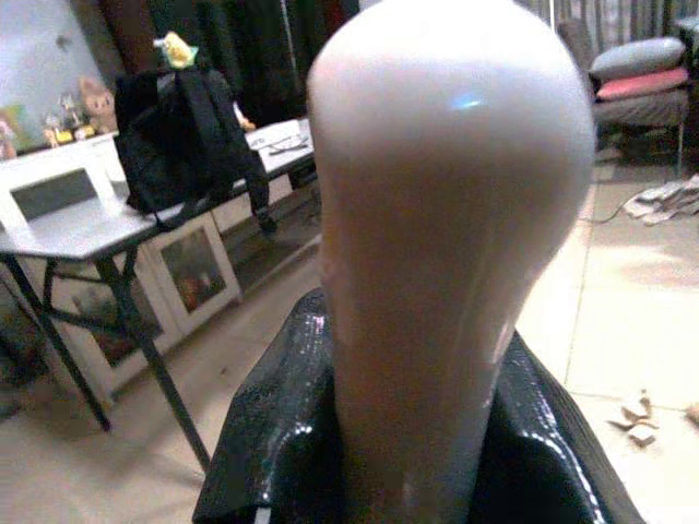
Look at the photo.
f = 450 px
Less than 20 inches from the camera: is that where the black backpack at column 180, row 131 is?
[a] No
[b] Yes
a
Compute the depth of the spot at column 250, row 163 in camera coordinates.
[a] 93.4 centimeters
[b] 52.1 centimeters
a
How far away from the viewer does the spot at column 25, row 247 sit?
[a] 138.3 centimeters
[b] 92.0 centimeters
b
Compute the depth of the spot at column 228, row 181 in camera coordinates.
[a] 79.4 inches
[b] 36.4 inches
b
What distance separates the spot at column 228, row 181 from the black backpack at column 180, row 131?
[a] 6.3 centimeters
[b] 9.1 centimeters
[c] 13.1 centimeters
c
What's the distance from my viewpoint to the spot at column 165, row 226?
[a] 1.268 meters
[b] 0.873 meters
b
